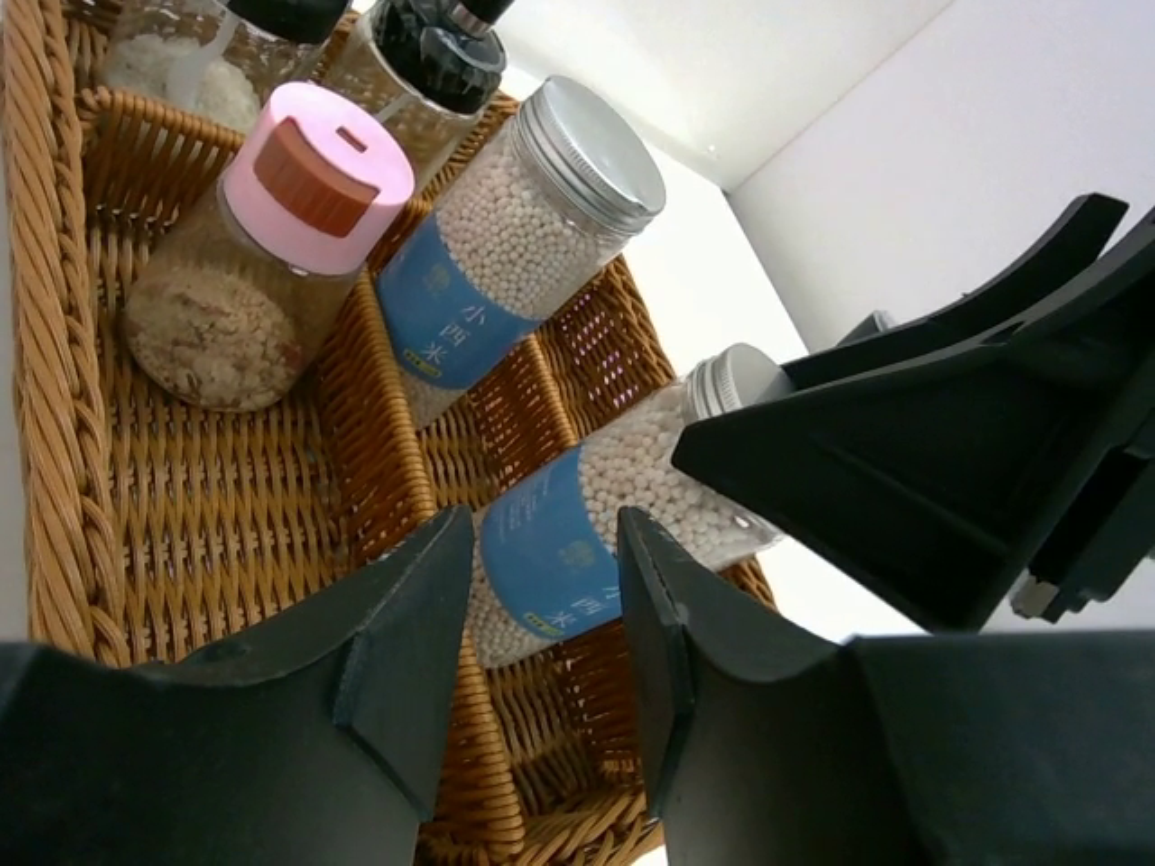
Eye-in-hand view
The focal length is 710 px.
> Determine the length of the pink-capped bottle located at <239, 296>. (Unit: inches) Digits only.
4.5
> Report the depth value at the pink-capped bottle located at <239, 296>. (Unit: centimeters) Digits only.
22.2
